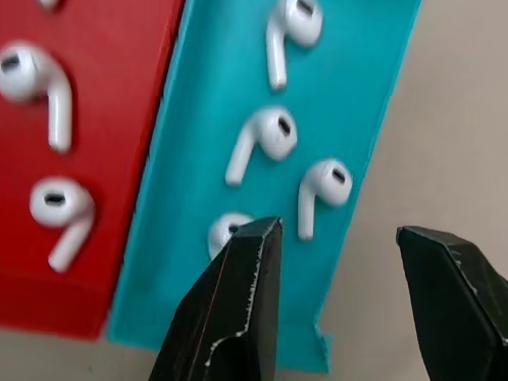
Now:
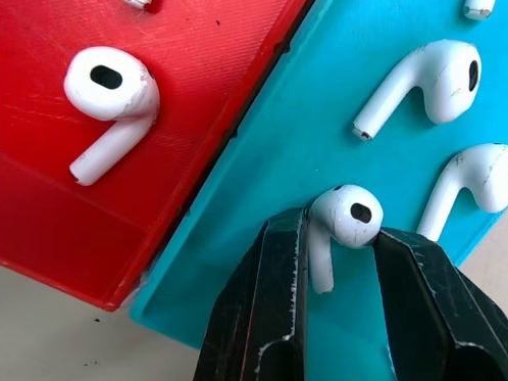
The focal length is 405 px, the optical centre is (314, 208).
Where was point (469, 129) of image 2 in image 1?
[306, 156]
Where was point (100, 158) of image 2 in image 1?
[65, 250]
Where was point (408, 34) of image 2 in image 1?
[241, 111]
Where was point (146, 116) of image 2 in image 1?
[88, 214]
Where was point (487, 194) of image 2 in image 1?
[327, 195]
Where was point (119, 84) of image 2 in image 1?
[64, 199]
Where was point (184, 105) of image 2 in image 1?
[111, 200]
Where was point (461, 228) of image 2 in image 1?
[328, 222]
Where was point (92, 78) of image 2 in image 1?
[46, 201]
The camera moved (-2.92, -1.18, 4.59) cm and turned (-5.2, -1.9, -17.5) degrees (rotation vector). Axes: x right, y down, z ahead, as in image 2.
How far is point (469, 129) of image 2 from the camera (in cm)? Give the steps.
Match in image 1: (306, 156)
Lens distortion: small
With the camera's turn undone = (306, 156) rotated by (5.2, 1.9, 17.5) degrees = (341, 121)
Disparity in x = 341 - 469 = -128 px
Pixels from centre = 341 - 314 = 27 px
Depth = (focal length * move right - pixels from centre * move ahead) / disparity = (405 * (-2.92) - 27 * 4.59) / (-128) = (-1182.6 - 123.93) / (-128) = -1306.53 / (-128) = 10.2 cm
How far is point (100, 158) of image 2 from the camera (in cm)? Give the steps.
Match in image 1: (65, 250)
Lens distortion: small
With the camera's turn undone = (65, 250) rotated by (5.2, 1.9, 17.5) degrees = (87, 140)
Disparity in y = 140 - 158 = -18 px
Pixels from centre = 140 - 208 = -68 px
Depth = (focal length * move down - pixels from centre * move ahead) / disparity = (405 * (-1.18) - (-68) * 4.59) / (-18) = (-477.9 - (-312.12)) / (-18) = -165.78 / (-18) = 9.2 cm
